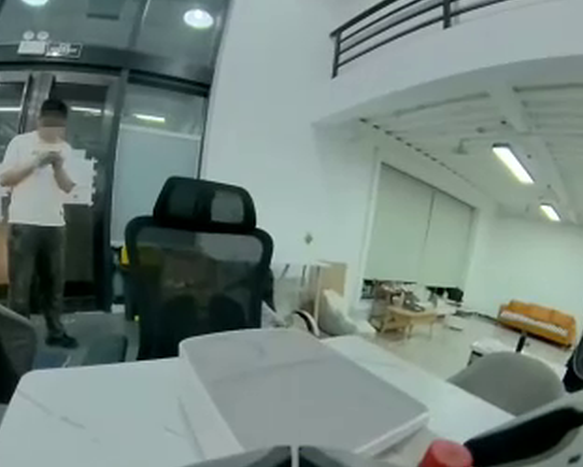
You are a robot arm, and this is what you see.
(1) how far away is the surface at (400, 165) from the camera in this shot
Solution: 4.195 meters
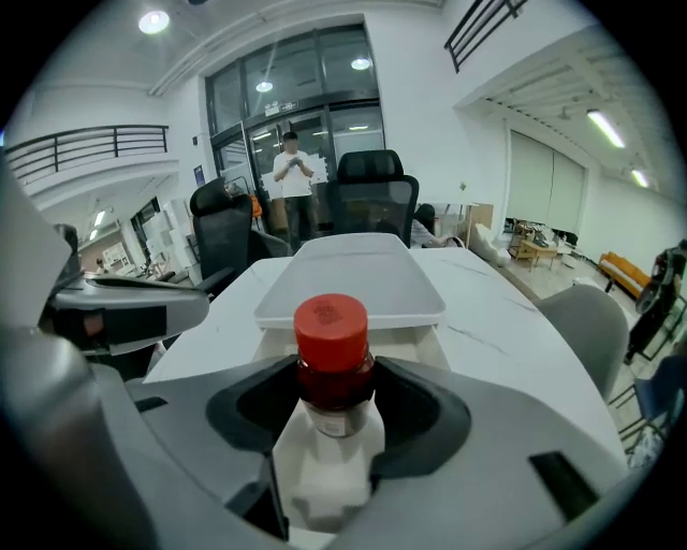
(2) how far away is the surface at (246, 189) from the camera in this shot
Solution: 2.528 meters
